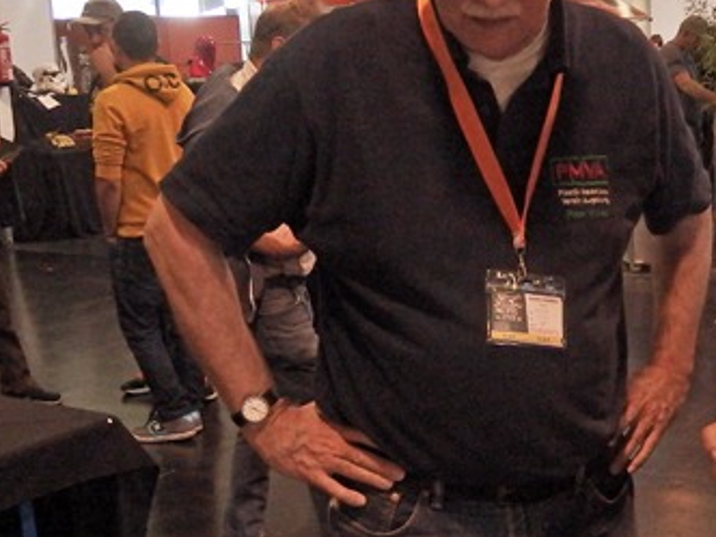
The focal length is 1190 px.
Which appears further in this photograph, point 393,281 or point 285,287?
point 285,287

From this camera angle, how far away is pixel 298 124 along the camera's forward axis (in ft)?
5.09

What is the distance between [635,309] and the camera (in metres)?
7.00

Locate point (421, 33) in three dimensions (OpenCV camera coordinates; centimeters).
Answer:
(8, -30, 155)

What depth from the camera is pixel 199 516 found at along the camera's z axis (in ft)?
13.6

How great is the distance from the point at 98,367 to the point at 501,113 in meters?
5.03

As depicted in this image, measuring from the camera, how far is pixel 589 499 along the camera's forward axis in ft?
5.19

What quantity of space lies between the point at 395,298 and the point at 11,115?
1033 centimetres

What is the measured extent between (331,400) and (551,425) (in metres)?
0.31

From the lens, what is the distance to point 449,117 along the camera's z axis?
59.9 inches

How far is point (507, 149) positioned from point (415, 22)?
0.66 ft

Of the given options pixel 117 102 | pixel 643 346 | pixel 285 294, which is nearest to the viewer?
pixel 285 294

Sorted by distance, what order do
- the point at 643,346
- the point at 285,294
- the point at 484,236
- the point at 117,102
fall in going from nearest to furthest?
the point at 484,236 → the point at 285,294 → the point at 117,102 → the point at 643,346

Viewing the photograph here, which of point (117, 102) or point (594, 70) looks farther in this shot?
point (117, 102)

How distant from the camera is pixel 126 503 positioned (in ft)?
8.36

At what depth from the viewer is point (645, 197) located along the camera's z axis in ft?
5.56

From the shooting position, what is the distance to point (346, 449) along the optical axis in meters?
1.54

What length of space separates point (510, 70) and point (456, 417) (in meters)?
0.46

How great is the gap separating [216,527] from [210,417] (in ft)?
4.25

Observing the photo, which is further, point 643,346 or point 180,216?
point 643,346

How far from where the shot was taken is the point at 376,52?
5.08ft

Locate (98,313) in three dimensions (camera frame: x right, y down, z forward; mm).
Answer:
(-1568, 290, 7670)

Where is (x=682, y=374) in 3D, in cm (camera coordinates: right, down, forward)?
(47, 15, 169)
